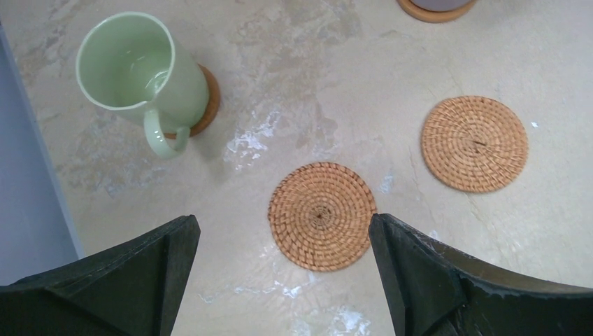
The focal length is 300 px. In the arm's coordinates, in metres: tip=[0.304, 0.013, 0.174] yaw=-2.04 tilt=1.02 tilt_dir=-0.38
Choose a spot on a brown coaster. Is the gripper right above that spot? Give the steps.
Brown coaster: at (474, 136)
Spot straight below the gripper: (314, 225)
Gap right in the image ≈ 0.157 m
Gap up in the image ≈ 0.085 m
Image right, in the arm's axes = (cos(yaw), sin(yaw)) = (cos(-2.04), sin(-2.04)) = (-0.452, -0.892)
Image up, in the arm's axes = (-sin(yaw), cos(yaw)) = (0.892, -0.452)
Move = gap right * image right + gap up * image up = 0.157 * (-0.452, -0.892) + 0.085 * (0.892, -0.452) = (0.005, -0.178) m
Target = tip + move = (0.304, 0.013) + (0.005, -0.178) = (0.309, -0.165) m
Distance to move = sqrt(0.005^2 + (-0.178)^2) = 0.178 m
Lined up (within 0.02 m)? 0.178 >= 0.02, so no
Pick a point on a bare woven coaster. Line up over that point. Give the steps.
Bare woven coaster: at (322, 209)
Spot straight below the gripper: (314, 225)
Gap right in the image ≈ 0.008 m
Gap up in the image ≈ 0.015 m
Image right, in the arm's axes = (cos(yaw), sin(yaw)) = (cos(-2.04), sin(-2.04)) = (-0.452, -0.892)
Image up, in the arm's axes = (-sin(yaw), cos(yaw)) = (0.892, -0.452)
Move = gap right * image right + gap up * image up = 0.008 * (-0.452, -0.892) + 0.015 * (0.892, -0.452) = (0.010, -0.014) m
Target = tip + move = (0.304, 0.013) + (0.010, -0.014) = (0.314, -0.001) m
Distance to move = sqrt(0.010^2 + (-0.014)^2) = 0.017 m
Lined up before the move (within 0.02 m)? 0.017 < 0.02, so yes
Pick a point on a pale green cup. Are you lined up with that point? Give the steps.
Pale green cup: at (140, 78)
Spot straight below the gripper: (314, 225)
Gap right in the image ≈ -0.177 m
Gap up in the image ≈ 0.148 m
Image right, in the arm's axes = (cos(yaw), sin(yaw)) = (cos(-2.04), sin(-2.04)) = (-0.452, -0.892)
Image up, in the arm's axes = (-sin(yaw), cos(yaw)) = (0.892, -0.452)
Move = gap right * image right + gap up * image up = -0.177 * (-0.452, -0.892) + 0.148 * (0.892, -0.452) = (0.212, 0.091) m
Target = tip + move = (0.304, 0.013) + (0.212, 0.091) = (0.516, 0.104) m
Distance to move = sqrt(0.212^2 + 0.091^2) = 0.231 m
Lined up (within 0.02 m)? 0.231 >= 0.02, so no
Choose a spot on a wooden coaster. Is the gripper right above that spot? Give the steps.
Wooden coaster: at (431, 17)
Spot straight below the gripper: (314, 225)
Gap right in the image ≈ 0.125 m
Gap up in the image ≈ 0.216 m
Image right, in the arm's axes = (cos(yaw), sin(yaw)) = (cos(-2.04), sin(-2.04)) = (-0.452, -0.892)
Image up, in the arm's axes = (-sin(yaw), cos(yaw)) = (0.892, -0.452)
Move = gap right * image right + gap up * image up = 0.125 * (-0.452, -0.892) + 0.216 * (0.892, -0.452) = (0.136, -0.209) m
Target = tip + move = (0.304, 0.013) + (0.136, -0.209) = (0.440, -0.196) m
Distance to move = sqrt(0.136^2 + (-0.209)^2) = 0.249 m
Lined up (within 0.02 m)? 0.249 >= 0.02, so no
